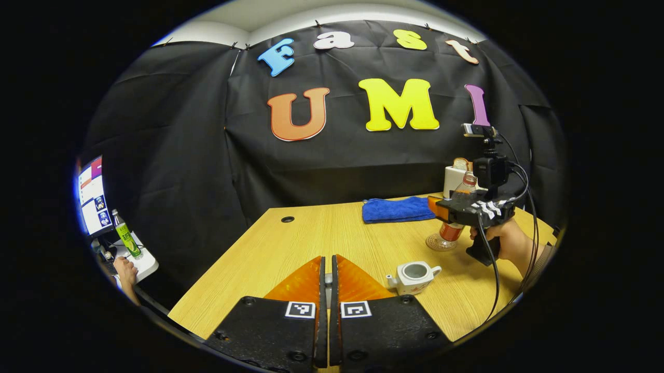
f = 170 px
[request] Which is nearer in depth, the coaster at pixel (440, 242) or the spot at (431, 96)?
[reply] the coaster at pixel (440, 242)
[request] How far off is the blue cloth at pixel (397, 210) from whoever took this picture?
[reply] about 542 mm
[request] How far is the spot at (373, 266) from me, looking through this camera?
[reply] about 314 mm
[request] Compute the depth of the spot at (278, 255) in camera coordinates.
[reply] about 371 mm
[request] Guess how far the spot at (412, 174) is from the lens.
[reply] about 670 mm
